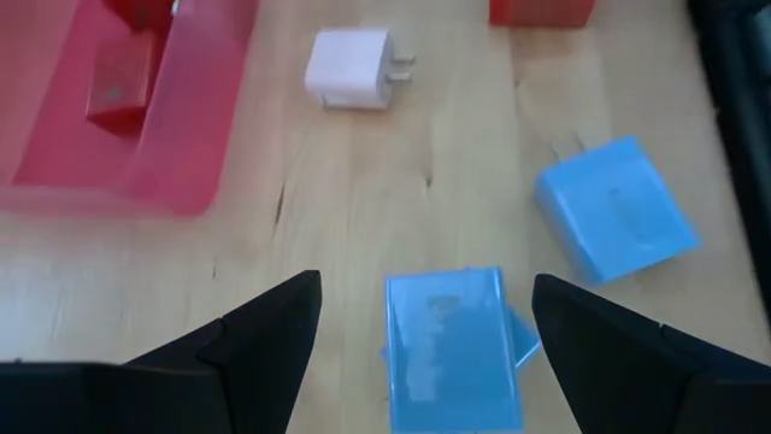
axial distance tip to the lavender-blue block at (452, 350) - 1.4 centimeters
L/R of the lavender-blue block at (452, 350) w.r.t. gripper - right
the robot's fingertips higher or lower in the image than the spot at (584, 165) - lower
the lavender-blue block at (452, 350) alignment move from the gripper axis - right: 1.2 centimeters / down: 3.2 centimeters
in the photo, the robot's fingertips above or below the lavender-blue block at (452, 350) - above
